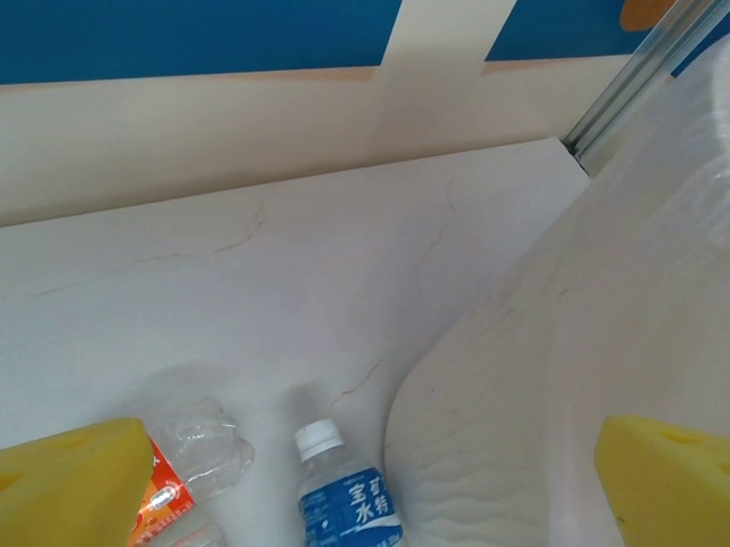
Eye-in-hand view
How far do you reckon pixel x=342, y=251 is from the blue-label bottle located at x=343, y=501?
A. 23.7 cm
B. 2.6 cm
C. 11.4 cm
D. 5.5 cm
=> A.
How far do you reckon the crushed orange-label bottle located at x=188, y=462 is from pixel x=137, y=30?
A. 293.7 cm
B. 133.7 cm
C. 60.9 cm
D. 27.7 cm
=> D.
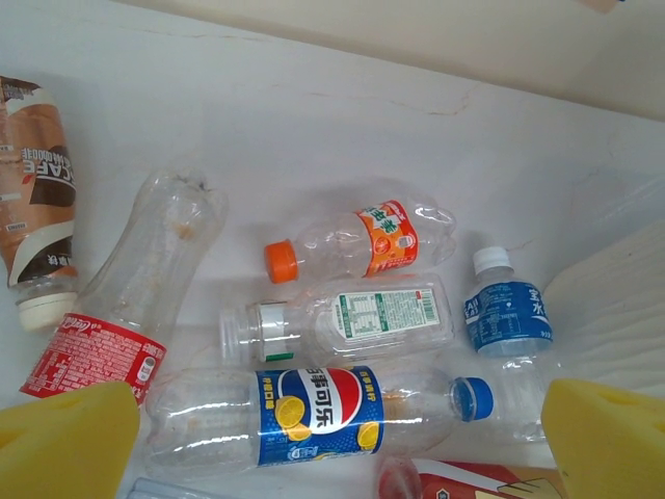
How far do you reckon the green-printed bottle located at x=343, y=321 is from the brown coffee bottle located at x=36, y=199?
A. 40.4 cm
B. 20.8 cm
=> B.
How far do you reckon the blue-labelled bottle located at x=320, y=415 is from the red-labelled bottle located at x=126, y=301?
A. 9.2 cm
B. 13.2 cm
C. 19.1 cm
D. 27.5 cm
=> B.
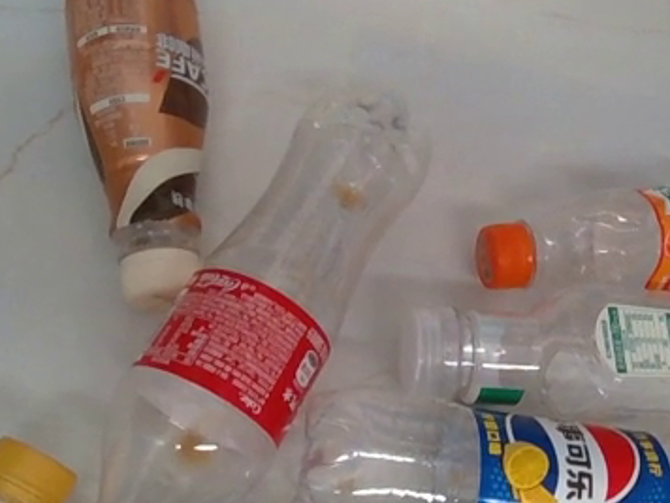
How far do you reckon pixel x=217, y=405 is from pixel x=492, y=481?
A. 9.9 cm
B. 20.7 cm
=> A.
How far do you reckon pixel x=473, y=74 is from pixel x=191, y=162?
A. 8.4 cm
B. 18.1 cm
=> B.
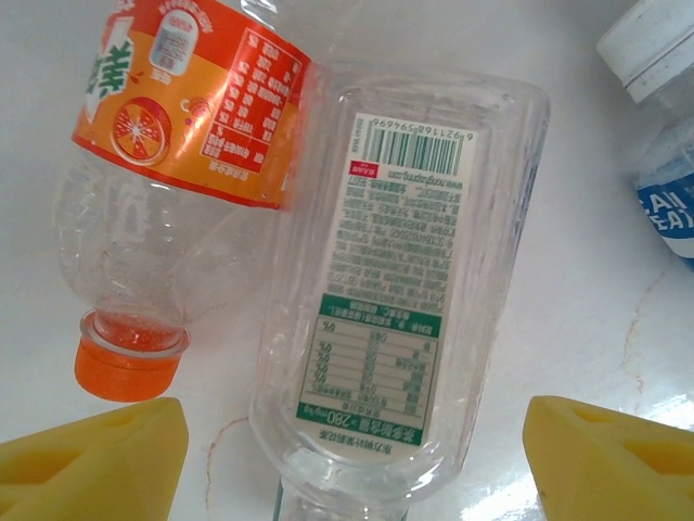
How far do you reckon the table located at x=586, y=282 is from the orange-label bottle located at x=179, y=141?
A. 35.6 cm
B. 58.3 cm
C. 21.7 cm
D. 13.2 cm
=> D.
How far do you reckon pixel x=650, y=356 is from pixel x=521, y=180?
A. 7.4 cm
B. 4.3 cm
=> A.
